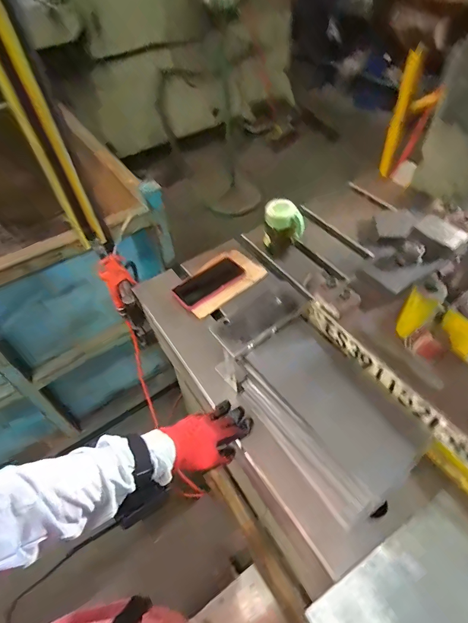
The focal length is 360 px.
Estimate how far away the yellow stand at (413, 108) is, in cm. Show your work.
Opposite edges: (421, 44), (386, 178)
Real size ~ 42.0 cm
Size in the image = sqrt((421 - 386)**2 + (178 - 44)**2) = 138 px
Depth = focal length * real size / size in the image = 360 * 42.0 / 138 = 109.6 cm
